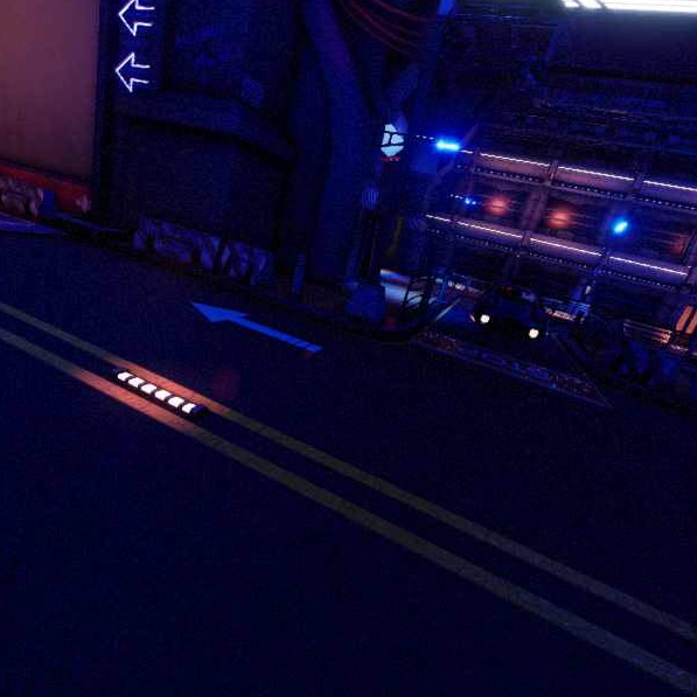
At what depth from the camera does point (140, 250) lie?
10.3 metres

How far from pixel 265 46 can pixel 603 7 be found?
26.8 feet

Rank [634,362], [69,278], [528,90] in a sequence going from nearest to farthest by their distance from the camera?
[69,278]
[634,362]
[528,90]

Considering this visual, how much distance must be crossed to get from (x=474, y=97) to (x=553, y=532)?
2605cm

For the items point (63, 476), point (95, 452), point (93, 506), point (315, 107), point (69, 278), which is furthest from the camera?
point (315, 107)

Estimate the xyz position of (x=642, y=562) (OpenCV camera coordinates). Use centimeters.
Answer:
(259, 188, 338)

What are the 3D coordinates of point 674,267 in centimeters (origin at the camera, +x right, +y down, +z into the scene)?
(2026, -506, 2347)

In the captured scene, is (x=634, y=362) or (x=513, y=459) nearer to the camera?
(x=513, y=459)

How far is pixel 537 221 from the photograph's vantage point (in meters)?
26.3

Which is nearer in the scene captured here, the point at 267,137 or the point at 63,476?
the point at 63,476

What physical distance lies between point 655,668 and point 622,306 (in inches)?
1153

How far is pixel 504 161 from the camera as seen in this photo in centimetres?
2544

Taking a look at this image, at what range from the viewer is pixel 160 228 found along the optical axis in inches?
398

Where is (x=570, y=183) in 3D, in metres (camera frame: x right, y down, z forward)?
(14.70, -10.97, 24.79)

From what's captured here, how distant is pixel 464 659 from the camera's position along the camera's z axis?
2.18 meters

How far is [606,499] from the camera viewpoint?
4245 mm

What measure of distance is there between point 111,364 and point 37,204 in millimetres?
10909

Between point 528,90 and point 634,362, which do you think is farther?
point 528,90

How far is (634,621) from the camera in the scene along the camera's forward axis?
8.98 ft

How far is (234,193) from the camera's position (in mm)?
10452

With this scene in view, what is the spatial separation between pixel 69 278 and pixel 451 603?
26.3ft

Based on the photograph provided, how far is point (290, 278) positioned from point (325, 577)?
1032 centimetres

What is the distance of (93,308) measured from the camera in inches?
229
